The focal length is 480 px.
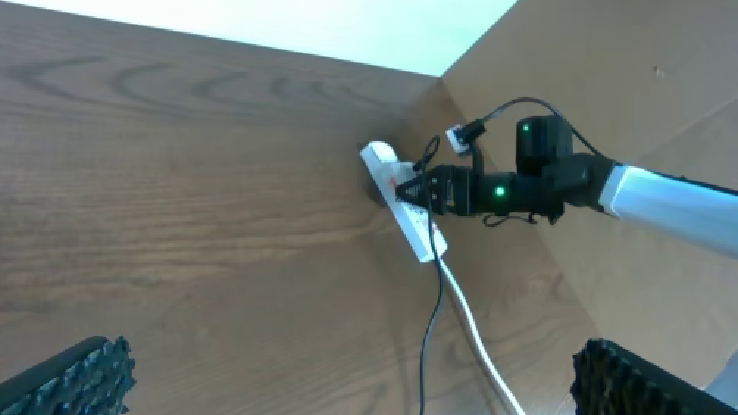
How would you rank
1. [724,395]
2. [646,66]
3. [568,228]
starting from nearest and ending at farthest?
[724,395] → [646,66] → [568,228]

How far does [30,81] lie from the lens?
462 millimetres

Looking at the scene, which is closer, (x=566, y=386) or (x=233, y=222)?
(x=233, y=222)

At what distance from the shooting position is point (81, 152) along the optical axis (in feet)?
1.512

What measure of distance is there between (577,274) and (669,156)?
290mm

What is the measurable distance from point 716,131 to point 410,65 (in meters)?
0.577

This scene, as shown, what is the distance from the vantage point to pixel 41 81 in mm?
470

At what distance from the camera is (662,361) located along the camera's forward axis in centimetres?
91.1

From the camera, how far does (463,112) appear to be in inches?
44.27

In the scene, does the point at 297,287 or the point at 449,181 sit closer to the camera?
the point at 297,287

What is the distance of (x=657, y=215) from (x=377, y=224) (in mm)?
357

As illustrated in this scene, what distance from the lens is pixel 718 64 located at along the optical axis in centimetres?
80.1

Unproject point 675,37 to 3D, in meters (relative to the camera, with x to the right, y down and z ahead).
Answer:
(0.533, -0.296, 0.834)

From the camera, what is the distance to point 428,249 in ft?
2.371

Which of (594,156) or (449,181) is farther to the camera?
(449,181)

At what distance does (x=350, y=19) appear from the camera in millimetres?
809

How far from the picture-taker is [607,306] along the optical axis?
0.970 meters

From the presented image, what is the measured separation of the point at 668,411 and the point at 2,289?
0.439m

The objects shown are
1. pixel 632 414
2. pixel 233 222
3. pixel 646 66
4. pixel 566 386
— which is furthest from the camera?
pixel 646 66

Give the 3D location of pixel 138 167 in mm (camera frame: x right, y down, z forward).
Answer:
(-244, -43, 496)

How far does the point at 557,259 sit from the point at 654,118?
1.099 feet

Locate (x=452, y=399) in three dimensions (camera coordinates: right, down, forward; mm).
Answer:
(106, 245, 618)

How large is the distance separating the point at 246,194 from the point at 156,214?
0.381ft
